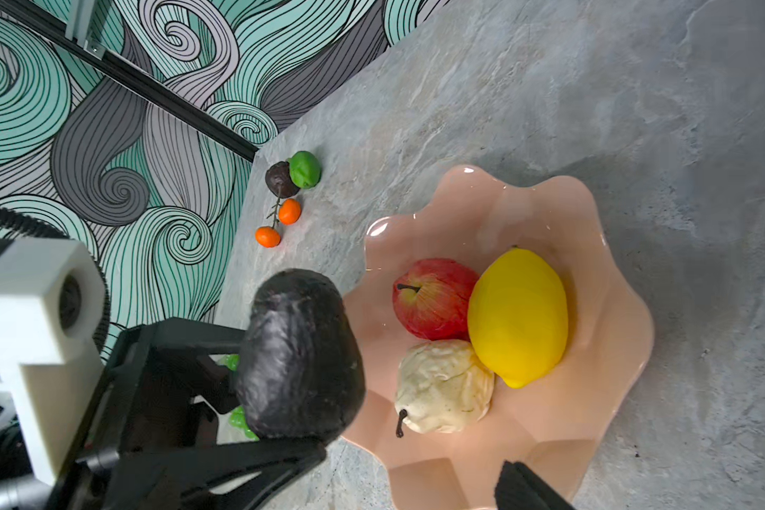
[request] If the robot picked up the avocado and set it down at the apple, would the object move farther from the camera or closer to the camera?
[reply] farther
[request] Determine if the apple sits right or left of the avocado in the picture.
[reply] right
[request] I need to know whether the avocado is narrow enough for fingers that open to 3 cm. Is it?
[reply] no
